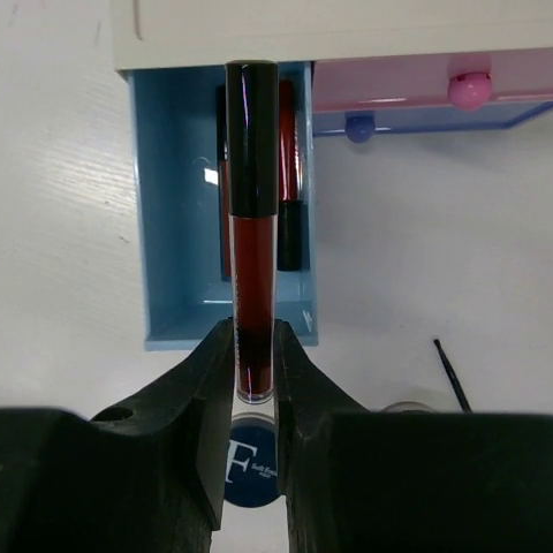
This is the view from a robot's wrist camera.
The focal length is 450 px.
Before I do anything, I need to know how wide the tube at column 252, row 81 is. In centimeters, please.
Answer: 1.3 centimeters.
closest to cam between the tube at column 252, row 81 and the drawer at column 173, row 100?
Options: the drawer | the tube
Answer: the tube
